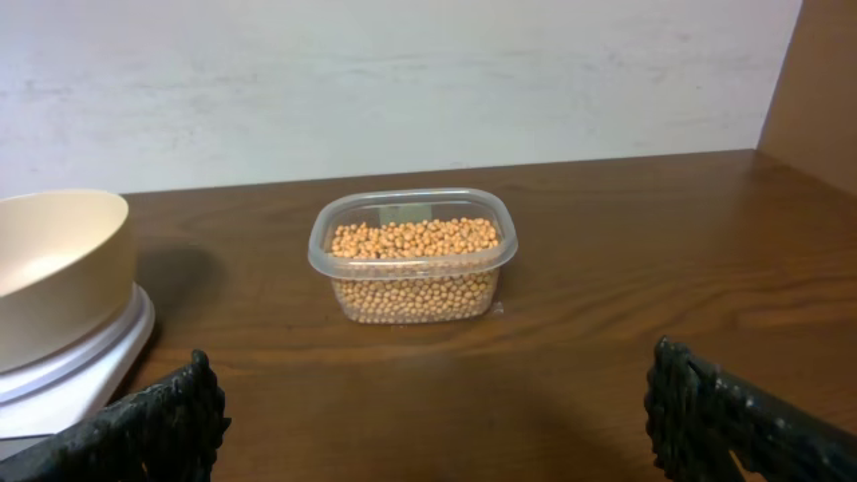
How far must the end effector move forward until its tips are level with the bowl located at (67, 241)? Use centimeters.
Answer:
25.1 centimeters.
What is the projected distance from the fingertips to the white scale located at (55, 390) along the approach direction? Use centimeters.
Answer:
14.1 centimeters.
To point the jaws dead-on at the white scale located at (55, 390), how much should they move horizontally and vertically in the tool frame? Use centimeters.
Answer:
Left 24.2 centimeters, down 13.6 centimeters.
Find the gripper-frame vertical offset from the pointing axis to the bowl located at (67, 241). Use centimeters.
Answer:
Down 8.0 centimeters.
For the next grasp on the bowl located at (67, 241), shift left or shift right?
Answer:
Left.
